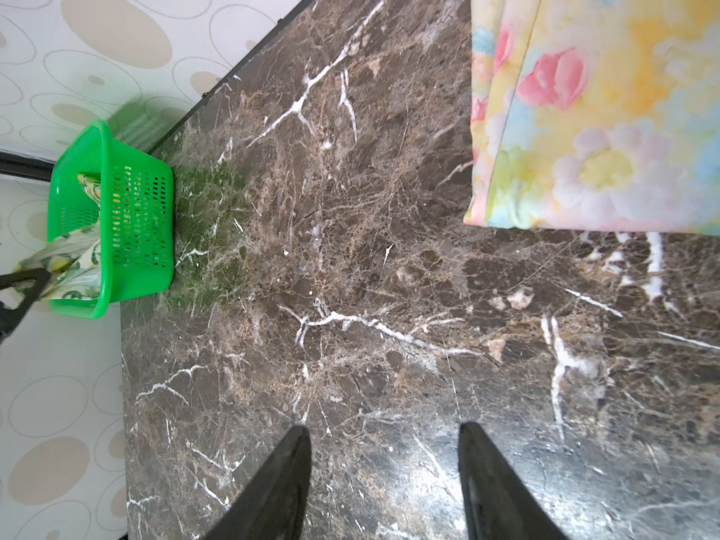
Input: The pastel floral skirt located at (631, 118): left or right of the hand?
Output: right
Input: What depth would a depth sensor at the camera report for the pastel floral skirt located at (631, 118), in metres? Round it.
Output: approximately 0.15 meters
Input: On the wrist camera, does the arm need to shift up or down to be pointed dead at the pastel floral skirt located at (631, 118)?
Output: up
